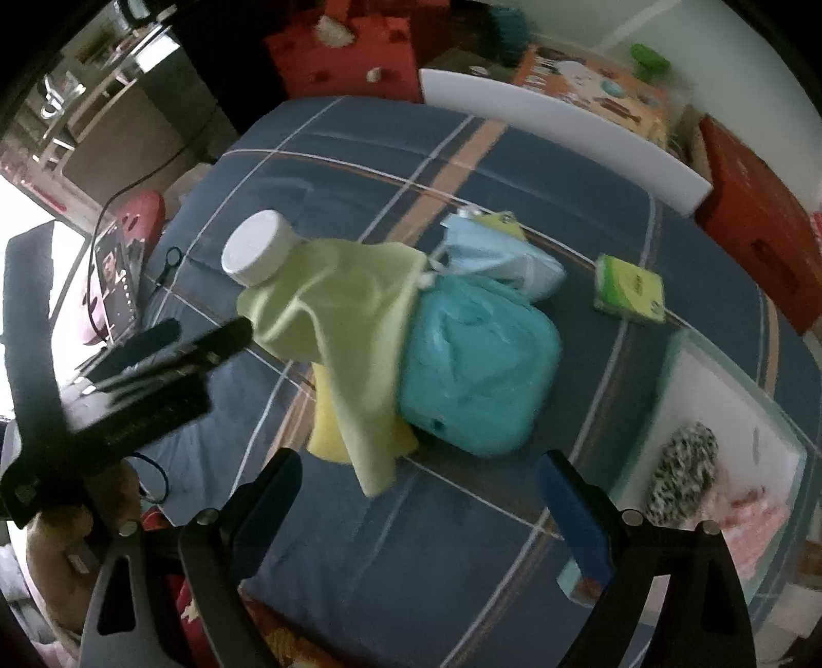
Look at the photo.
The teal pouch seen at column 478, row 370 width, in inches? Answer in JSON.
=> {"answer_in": 3.1}
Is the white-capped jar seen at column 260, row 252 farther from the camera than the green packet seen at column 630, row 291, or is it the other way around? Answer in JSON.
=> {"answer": "green packet"}
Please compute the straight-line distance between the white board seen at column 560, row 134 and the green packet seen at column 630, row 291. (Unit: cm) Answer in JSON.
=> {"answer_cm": 23.9}
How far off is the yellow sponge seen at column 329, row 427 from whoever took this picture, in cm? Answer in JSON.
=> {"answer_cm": 20.7}
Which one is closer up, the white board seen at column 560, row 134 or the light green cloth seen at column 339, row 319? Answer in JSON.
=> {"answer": "light green cloth"}
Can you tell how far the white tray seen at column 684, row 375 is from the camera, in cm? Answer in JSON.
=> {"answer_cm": 20.5}
